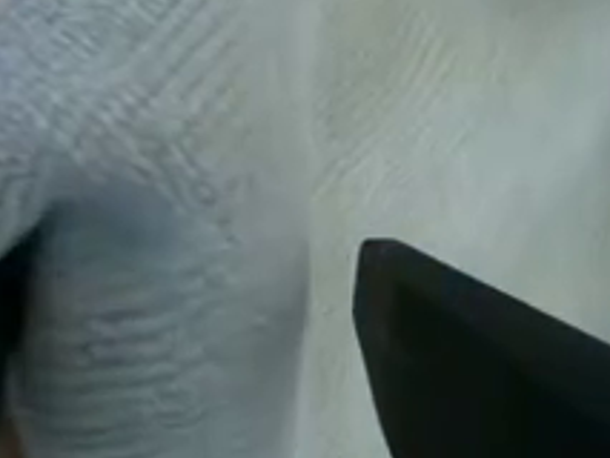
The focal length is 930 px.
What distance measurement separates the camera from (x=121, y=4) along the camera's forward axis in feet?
0.300

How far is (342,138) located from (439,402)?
0.181ft

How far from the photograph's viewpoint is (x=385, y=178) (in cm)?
13.9

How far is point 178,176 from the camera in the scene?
0.094 m

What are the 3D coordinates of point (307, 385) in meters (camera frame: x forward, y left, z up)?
(0.125, 0.000, -0.020)

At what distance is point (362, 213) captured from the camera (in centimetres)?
13.5

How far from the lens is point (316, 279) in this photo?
0.129m

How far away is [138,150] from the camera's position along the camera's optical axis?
0.297 ft

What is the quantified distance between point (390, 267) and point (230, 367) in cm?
2.0

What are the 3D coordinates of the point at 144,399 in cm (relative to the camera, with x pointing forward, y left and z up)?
(9.8, 1.7, -1.8)

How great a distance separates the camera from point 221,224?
0.322 ft

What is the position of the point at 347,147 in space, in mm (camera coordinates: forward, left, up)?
(131, -5, 11)

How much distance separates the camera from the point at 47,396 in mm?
95

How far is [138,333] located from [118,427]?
10 mm

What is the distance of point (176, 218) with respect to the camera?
9.4cm
